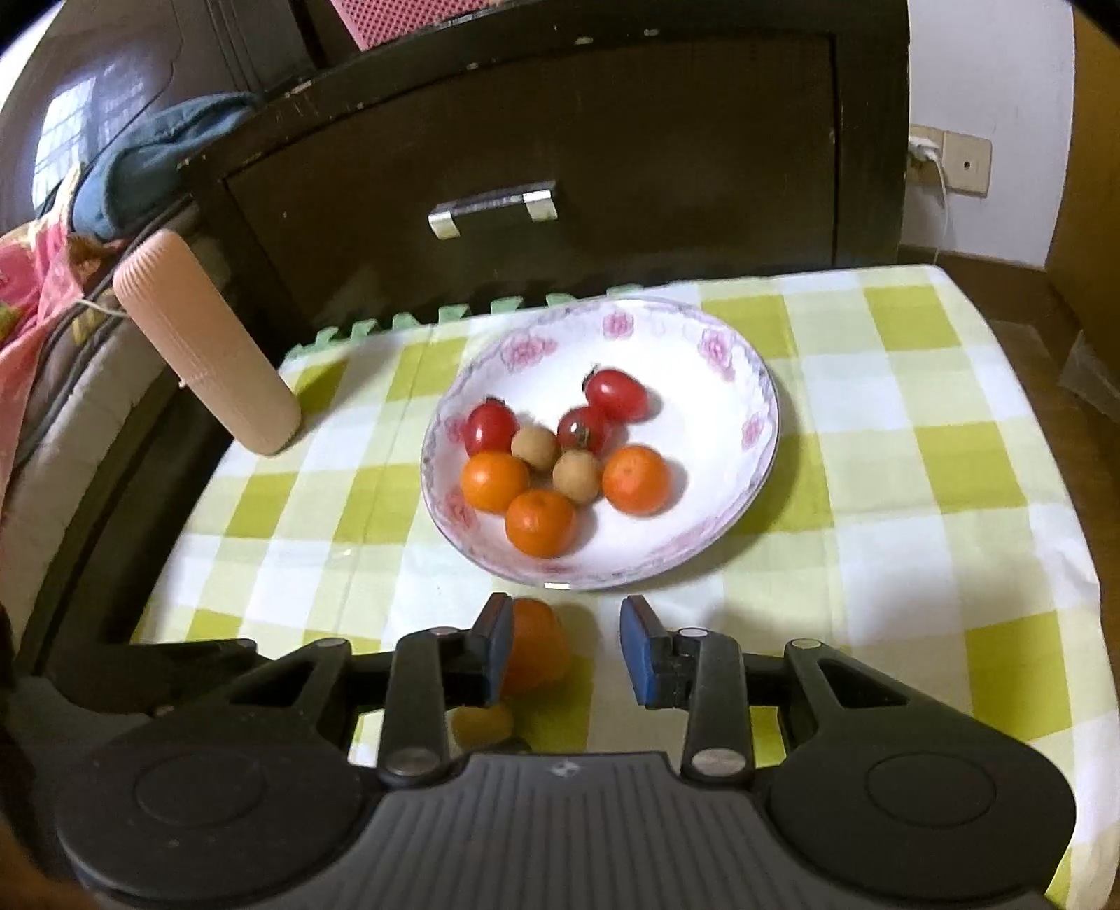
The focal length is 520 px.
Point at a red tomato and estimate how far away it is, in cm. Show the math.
Pixel: (491, 425)
Edges: (465, 427), (517, 423)
Apparent span = √((517 − 465)² + (427 − 423)²) = 52 px
True span ≈ 2.8 cm
Depth = focal length × true span ÷ apparent span = 520 × 2.8 ÷ 52 = 28.0 cm
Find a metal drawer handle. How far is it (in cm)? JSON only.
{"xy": [538, 200], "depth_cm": 29.9}
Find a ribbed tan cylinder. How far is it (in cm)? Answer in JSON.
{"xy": [169, 295], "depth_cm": 23.9}
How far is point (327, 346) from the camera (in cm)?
43.1
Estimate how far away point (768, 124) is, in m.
0.239
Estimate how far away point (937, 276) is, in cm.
27.4
